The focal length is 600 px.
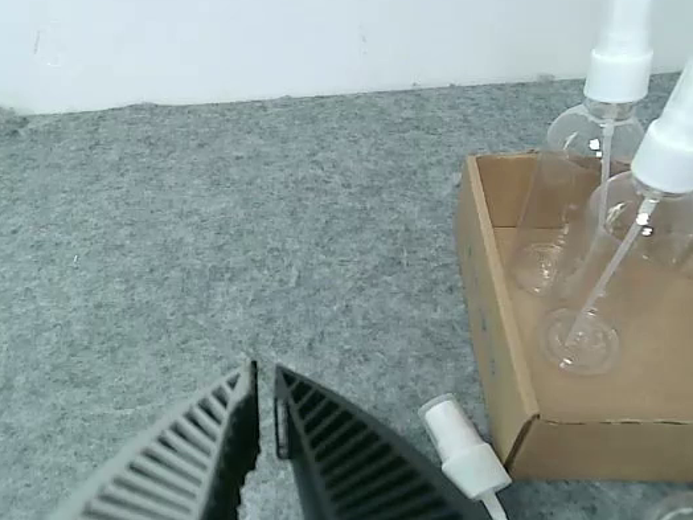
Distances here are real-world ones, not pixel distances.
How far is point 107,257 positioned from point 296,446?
365 millimetres

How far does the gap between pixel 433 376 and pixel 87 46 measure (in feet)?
1.424

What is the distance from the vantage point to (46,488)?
1.040ft

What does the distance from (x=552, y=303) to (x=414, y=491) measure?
0.978 ft

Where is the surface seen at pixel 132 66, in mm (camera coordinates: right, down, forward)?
(-201, -182, 564)

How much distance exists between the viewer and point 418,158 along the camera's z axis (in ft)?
1.661

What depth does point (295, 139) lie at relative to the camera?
524mm

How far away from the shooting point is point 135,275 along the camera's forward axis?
42.0 centimetres

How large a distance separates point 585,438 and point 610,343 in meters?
0.097

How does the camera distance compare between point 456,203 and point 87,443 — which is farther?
point 456,203

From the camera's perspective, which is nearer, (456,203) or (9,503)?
(9,503)

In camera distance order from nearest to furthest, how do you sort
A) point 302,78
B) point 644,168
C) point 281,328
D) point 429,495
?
1. point 429,495
2. point 644,168
3. point 281,328
4. point 302,78

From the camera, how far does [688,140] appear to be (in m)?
0.258

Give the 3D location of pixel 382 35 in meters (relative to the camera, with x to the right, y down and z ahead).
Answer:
(0.033, -0.207, 0.561)

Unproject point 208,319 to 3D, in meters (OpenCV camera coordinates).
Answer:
(-0.093, 0.040, 0.395)

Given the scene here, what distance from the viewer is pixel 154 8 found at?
1.741 feet

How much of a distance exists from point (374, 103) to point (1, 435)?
398 millimetres

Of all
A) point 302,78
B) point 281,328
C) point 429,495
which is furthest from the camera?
point 302,78

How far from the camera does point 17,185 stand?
0.486 m

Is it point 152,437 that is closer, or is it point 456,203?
point 152,437

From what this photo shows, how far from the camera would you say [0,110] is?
0.575 m

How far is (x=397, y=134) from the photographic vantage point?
52.6 centimetres

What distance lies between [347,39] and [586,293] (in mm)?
343
